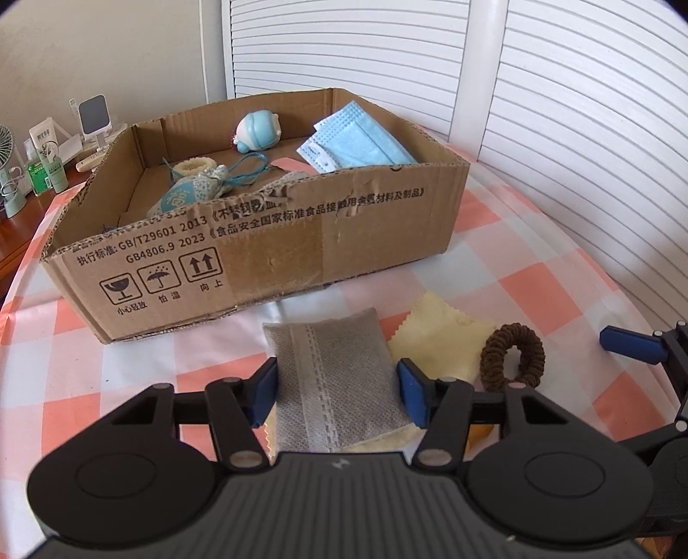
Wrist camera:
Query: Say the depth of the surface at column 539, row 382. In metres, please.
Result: 0.146 metres
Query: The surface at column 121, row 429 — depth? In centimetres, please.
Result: 6.0 centimetres
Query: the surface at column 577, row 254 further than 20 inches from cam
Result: No
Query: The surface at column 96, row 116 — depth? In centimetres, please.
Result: 43.9 centimetres
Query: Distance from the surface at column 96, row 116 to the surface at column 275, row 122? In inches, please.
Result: 19.0 inches
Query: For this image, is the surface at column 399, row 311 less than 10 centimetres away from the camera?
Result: No
